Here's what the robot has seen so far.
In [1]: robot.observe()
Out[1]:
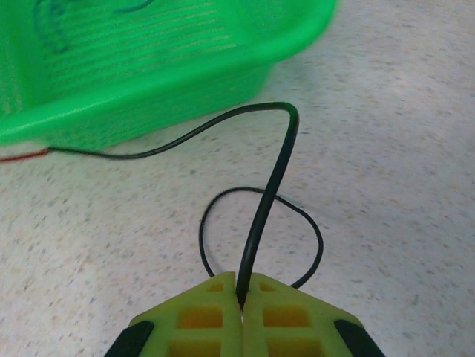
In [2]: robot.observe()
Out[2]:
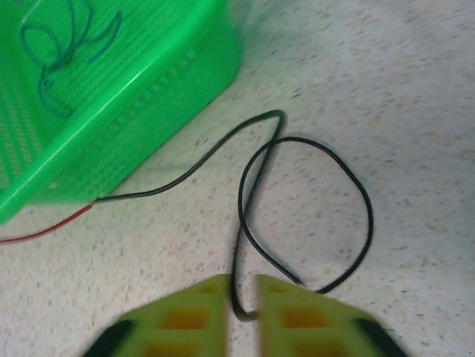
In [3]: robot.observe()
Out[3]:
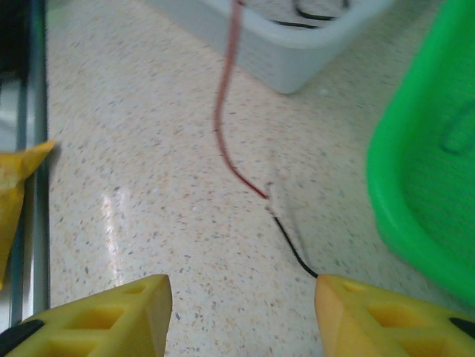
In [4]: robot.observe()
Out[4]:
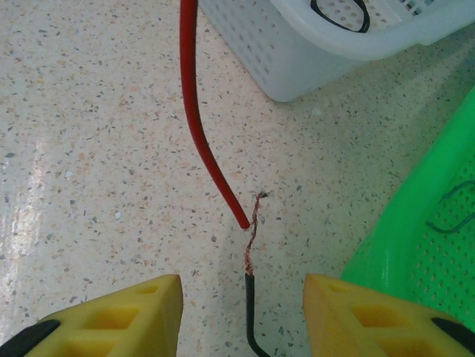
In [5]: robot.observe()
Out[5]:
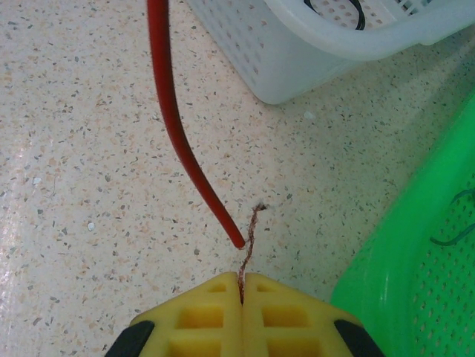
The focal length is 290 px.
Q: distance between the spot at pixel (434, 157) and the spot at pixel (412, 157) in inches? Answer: 5.5
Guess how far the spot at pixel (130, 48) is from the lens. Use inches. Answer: 8.4
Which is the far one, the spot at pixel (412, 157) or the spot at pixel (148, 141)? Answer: spot at pixel (412, 157)
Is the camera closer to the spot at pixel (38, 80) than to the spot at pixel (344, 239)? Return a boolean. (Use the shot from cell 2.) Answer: False
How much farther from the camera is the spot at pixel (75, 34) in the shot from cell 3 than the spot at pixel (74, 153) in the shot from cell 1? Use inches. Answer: 4.5
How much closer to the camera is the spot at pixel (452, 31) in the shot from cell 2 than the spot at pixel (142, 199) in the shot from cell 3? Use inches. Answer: 2.8
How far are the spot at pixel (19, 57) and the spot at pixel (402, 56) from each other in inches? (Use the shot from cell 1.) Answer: 14.0
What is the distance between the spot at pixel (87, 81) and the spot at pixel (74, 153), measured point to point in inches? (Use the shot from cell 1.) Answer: 2.7
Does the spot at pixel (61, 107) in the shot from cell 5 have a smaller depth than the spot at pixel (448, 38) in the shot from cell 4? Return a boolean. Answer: True
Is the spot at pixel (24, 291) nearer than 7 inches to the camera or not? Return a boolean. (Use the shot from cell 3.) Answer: False
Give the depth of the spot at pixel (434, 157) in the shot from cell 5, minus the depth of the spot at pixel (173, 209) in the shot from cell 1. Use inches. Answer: -4.0
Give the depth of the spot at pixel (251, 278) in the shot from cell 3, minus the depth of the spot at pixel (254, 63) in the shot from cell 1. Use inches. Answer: 2.8
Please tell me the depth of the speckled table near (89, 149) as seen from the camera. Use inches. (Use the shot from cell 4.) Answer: 7.5
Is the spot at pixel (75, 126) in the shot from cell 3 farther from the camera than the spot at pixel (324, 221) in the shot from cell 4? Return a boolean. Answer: True
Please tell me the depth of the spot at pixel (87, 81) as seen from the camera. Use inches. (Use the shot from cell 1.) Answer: 10.1
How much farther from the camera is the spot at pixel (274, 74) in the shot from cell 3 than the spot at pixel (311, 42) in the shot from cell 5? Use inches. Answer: 5.7
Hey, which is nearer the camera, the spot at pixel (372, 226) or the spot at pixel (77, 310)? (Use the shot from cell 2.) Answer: spot at pixel (372, 226)
